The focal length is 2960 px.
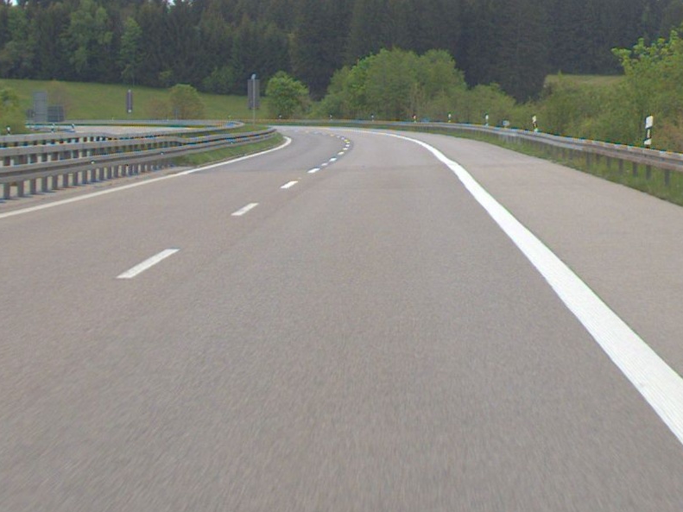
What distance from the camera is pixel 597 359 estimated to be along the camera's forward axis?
18204mm

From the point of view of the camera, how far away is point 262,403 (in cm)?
1549

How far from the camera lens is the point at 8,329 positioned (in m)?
20.7

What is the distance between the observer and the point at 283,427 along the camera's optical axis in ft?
47.2

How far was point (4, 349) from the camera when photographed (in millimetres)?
18887

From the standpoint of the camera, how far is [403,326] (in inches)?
820

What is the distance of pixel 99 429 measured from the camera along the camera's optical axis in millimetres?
14432

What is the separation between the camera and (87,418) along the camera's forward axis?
48.5 ft

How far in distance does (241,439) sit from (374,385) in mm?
2774

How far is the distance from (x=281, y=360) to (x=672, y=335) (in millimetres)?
3069

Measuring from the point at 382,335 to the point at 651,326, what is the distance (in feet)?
6.54

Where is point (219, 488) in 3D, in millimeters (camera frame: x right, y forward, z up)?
(-492, 12052, -935)

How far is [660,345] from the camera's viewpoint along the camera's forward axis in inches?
760

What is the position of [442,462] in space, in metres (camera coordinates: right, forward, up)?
(0.44, 12.93, -0.89)

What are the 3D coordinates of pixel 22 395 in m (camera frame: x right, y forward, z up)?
(-1.71, 15.96, -0.75)

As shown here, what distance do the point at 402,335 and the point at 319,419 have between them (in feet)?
17.4
